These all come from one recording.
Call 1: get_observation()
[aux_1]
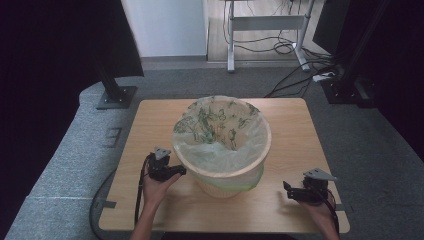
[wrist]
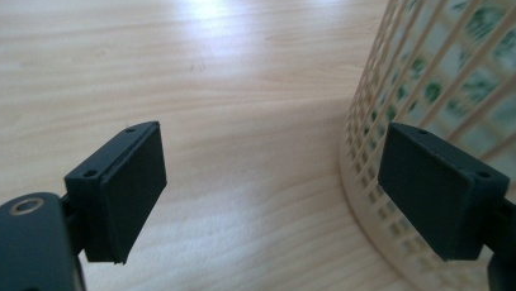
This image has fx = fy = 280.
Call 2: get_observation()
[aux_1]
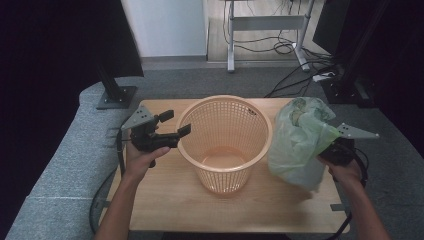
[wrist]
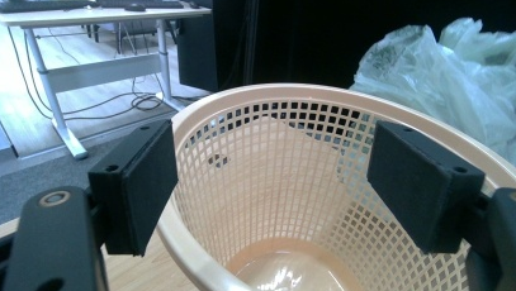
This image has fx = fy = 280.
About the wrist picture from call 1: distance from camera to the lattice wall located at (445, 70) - 4.1 inches
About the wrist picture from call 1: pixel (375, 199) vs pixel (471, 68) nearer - pixel (471, 68)
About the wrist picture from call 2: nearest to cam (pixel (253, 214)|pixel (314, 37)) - pixel (253, 214)
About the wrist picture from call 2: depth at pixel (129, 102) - 84.8 inches
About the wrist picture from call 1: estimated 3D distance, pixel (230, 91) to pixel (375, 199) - 5.7 inches
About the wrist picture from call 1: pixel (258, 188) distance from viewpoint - 7.5 inches
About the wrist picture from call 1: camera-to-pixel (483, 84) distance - 3.7 inches
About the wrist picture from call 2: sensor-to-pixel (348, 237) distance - 14.2 inches
